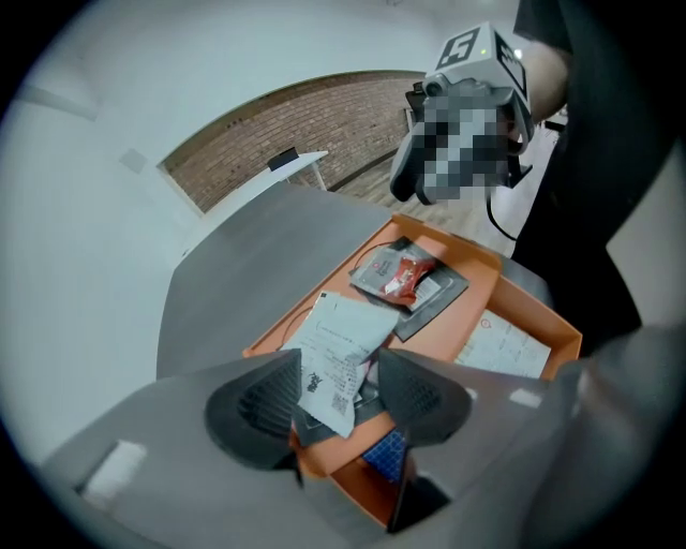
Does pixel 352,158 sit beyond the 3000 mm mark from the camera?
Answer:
No
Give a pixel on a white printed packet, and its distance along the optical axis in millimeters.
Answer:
340,349, 114 mm
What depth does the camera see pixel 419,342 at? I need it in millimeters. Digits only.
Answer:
112
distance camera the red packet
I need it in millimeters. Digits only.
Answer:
139
